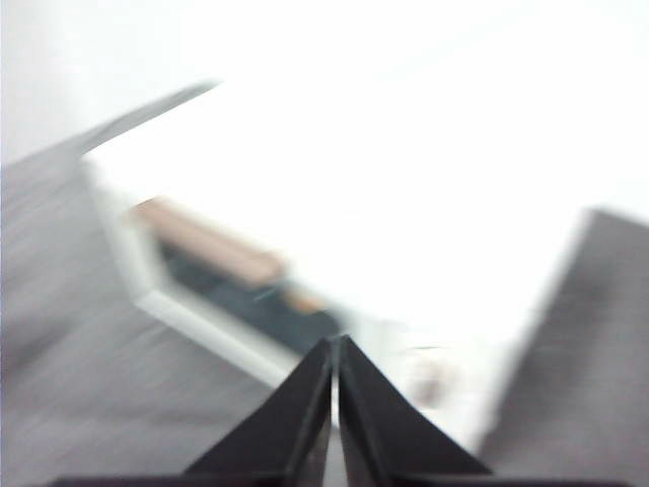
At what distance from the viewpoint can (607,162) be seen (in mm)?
602

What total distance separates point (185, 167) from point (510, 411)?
35.1cm

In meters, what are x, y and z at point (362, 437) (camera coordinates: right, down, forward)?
(0.005, 0.035, 0.083)

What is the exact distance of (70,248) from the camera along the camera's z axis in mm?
596

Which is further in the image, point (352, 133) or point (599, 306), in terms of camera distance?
point (599, 306)

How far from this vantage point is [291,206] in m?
0.311

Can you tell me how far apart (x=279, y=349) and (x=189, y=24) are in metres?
0.621

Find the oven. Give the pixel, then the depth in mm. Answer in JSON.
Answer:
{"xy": [304, 233], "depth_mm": 291}

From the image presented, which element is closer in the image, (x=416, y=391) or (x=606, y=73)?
(x=416, y=391)

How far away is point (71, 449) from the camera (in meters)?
0.396

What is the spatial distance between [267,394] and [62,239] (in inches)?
14.69

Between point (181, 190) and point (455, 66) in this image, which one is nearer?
point (181, 190)

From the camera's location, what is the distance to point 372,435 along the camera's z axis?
0.250ft

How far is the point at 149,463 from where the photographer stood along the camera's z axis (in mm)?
387

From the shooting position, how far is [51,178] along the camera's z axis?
2.362ft

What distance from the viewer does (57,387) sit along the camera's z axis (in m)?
0.443

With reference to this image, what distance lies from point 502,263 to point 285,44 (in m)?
0.586

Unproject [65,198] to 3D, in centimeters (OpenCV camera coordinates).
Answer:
(-39.4, -6.5, 67.9)
